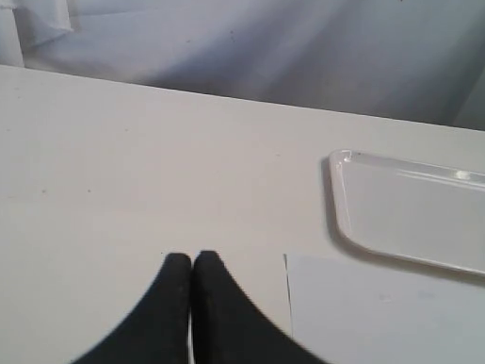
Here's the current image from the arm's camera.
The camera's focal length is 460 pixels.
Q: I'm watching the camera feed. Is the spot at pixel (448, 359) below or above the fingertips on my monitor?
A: Below.
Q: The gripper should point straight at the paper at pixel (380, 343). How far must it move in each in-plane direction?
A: Right: 14.2 centimetres; down: 16.6 centimetres.
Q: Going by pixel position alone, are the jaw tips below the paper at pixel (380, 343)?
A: No.
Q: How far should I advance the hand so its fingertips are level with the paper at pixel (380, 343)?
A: Approx. 18.5 centimetres.
